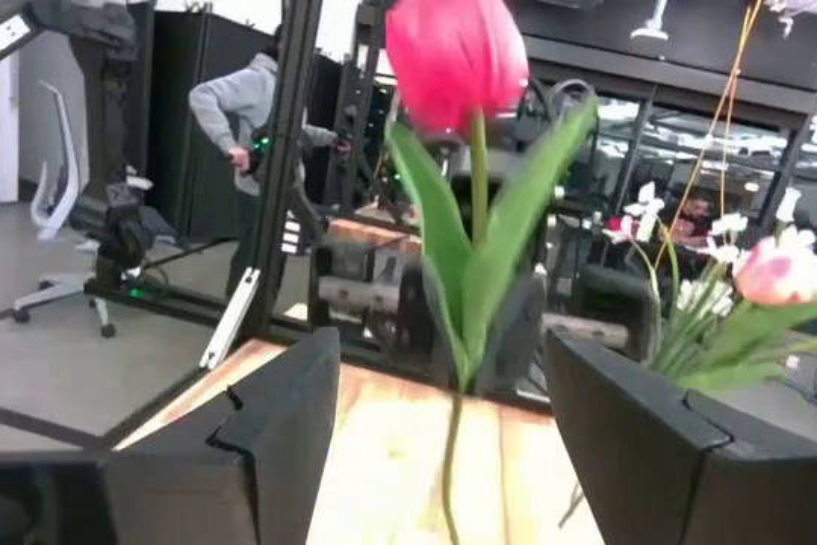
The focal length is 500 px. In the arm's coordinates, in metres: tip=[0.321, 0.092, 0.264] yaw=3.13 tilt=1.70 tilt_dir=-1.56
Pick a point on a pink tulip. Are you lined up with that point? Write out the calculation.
Pink tulip: at (456, 44)
Where the gripper would land if lowered vertically: below the picture
Offset right in the picture ≈ -0.009 m
Offset up in the picture ≈ 0.038 m
Picture right, in the arm's axes = (cos(yaw), sin(yaw)) = (cos(3.13), sin(3.13)) = (-1.000, 0.012)
Picture up, in the arm's axes = (-sin(yaw), cos(yaw)) = (-0.012, -1.000)
Move = offset right × picture right + offset up × picture up = -0.009 × (-1.000, 0.012) + 0.038 × (-0.012, -1.000) = (0.009, -0.038) m
Goal = tip + move = (0.321, 0.092) + (0.009, -0.038) = (0.330, 0.054) m
Distance to move = √(0.009² + (-0.038)²) = 0.039 m
Lined up (within 0.02 m)? 0.039 ≥ 0.02, so no
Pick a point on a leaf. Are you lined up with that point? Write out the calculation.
Leaf: at (522, 199)
Where the gripper would land if lowered vertically: below the picture
Offset right in the picture ≈ 0.021 m
Offset up in the picture ≈ 0.059 m
Picture right, in the arm's axes = (cos(yaw), sin(yaw)) = (cos(3.13), sin(3.13)) = (-1.000, 0.012)
Picture up, in the arm's axes = (-sin(yaw), cos(yaw)) = (-0.012, -1.000)
Move = offset right × picture right + offset up × picture up = 0.021 × (-1.000, 0.012) + 0.059 × (-0.012, -1.000) = (-0.022, -0.059) m
Goal = tip + move = (0.321, 0.092) + (-0.022, -0.059) = (0.299, 0.033) m
Distance to move = √((-0.022)² + (-0.059)²) = 0.063 m
Lined up (within 0.02 m)? 0.063 ≥ 0.02, so no
